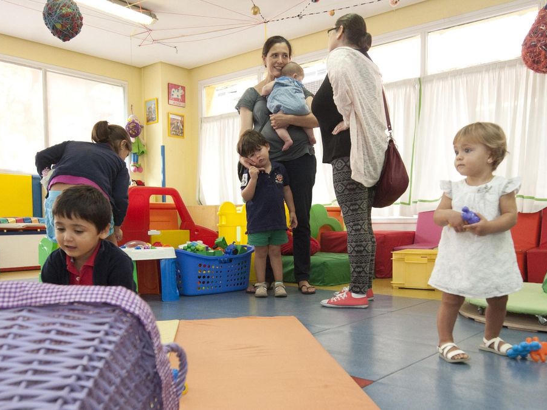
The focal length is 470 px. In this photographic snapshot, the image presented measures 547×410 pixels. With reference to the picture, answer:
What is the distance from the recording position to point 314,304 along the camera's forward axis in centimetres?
276

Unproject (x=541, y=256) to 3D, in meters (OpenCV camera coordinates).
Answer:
(2.13, 0.41, 3.69)

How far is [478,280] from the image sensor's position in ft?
5.30

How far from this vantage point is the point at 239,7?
544 cm

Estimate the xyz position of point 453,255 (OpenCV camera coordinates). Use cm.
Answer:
(65, 18, 169)

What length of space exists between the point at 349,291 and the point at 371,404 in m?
1.44

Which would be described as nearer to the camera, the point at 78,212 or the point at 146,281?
the point at 78,212

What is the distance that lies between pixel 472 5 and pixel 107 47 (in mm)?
4752

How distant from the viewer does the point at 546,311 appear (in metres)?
2.04

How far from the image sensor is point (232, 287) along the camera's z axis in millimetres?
3443

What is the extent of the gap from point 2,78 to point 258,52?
338cm

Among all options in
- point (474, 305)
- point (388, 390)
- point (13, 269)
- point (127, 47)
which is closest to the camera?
point (388, 390)

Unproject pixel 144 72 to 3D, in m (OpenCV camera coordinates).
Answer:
(-2.05, -2.11, 7.61)

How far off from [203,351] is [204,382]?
353mm

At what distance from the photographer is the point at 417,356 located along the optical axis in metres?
1.72

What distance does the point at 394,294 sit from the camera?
3303 mm

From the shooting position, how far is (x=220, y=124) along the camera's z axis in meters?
7.26

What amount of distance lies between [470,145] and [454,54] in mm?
3850

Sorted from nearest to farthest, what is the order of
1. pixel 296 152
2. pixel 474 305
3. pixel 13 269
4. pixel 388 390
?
pixel 388 390 < pixel 474 305 < pixel 296 152 < pixel 13 269

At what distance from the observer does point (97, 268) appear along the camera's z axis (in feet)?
5.15

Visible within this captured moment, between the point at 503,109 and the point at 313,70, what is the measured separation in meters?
2.59

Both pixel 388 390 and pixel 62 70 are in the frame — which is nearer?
pixel 388 390

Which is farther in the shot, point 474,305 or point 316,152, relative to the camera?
point 316,152
